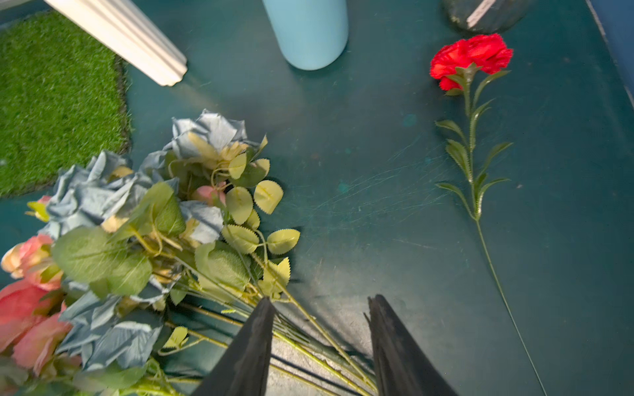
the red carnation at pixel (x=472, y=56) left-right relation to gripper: Right
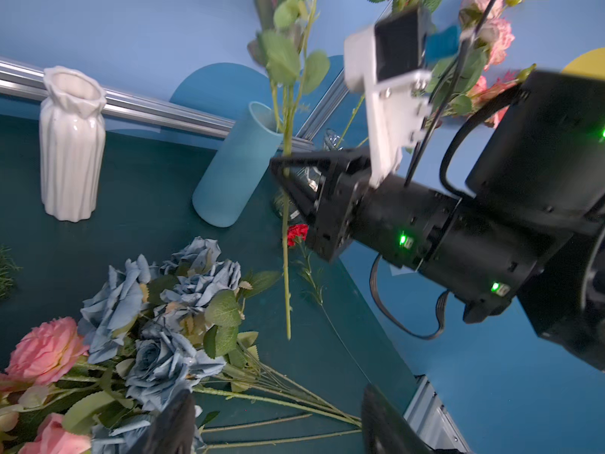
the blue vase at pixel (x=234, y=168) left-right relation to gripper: Left
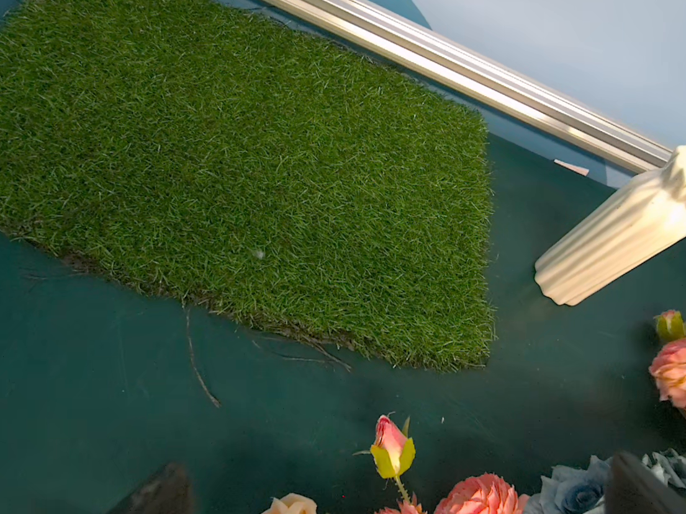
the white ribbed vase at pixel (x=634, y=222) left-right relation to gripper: Right
